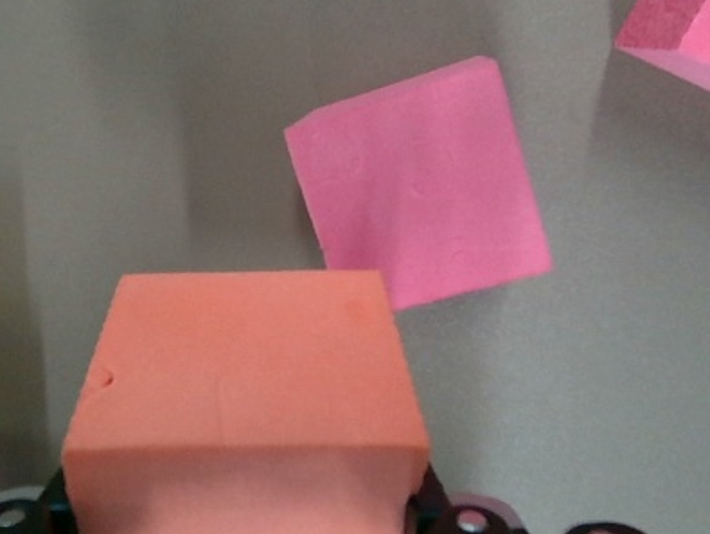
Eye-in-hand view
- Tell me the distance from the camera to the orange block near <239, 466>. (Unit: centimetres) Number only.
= 11.6
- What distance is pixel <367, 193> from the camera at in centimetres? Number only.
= 19.2
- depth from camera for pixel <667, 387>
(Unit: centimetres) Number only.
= 26.5
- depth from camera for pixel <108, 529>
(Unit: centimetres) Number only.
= 11.9
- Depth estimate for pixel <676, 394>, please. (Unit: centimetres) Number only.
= 26.6
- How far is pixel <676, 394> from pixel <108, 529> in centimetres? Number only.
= 21.6
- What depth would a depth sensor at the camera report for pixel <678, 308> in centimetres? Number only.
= 25.5
